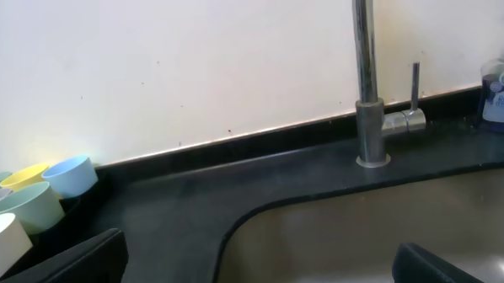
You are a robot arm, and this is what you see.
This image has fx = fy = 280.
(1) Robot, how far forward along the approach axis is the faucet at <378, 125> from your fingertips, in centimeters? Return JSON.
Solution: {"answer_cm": 26.2}
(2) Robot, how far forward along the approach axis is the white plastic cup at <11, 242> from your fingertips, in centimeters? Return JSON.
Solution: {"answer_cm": 13.7}
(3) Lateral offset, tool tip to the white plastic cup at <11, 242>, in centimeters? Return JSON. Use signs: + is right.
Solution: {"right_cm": -32.6}
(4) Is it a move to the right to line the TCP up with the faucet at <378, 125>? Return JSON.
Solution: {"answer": true}
